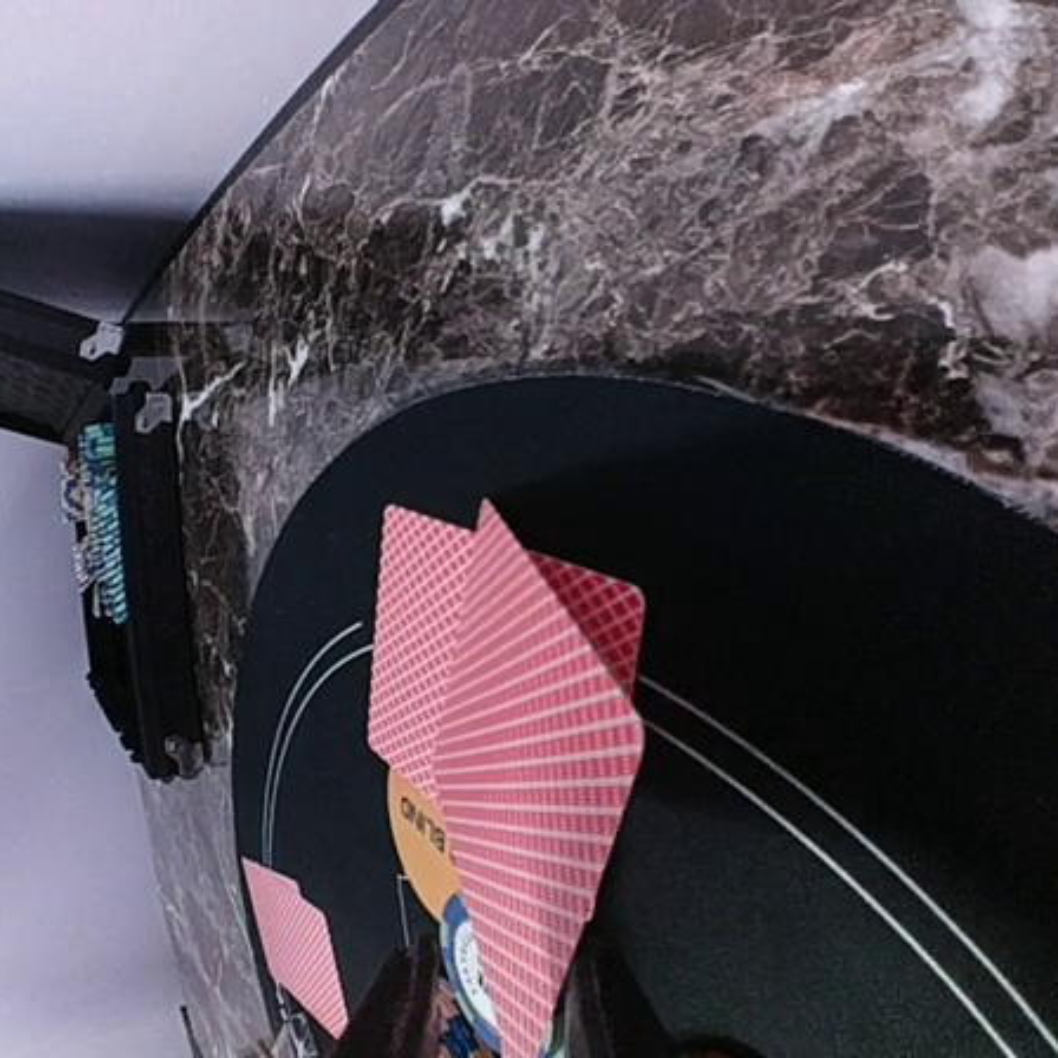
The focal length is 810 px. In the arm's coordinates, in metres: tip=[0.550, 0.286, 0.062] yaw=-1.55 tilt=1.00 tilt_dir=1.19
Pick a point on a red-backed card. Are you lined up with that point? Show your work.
Red-backed card: at (294, 926)
Going straight down, the gripper lands at: (715, 886)
Gap right in the picture: about -0.214 m
Gap up in the picture: about -0.118 m
Picture right, in the arm's axes = (cos(yaw), sin(yaw)) = (cos(-1.55), sin(-1.55)) = (0.021, -1.000)
Picture up, in the arm's axes = (-sin(yaw), cos(yaw)) = (1.000, 0.021)
Move = gap right * picture right + gap up * picture up = -0.214 * (0.021, -1.000) + (-0.118) * (1.000, 0.021) = (-0.122, 0.212) m
New position = tip + move = (0.550, 0.286) + (-0.122, 0.212) = (0.428, 0.498) m
Length of the move = sqrt((-0.122)^2 + 0.212^2) = 0.245 m
Lined up (within 0.02 m)? 0.245 >= 0.02, so no
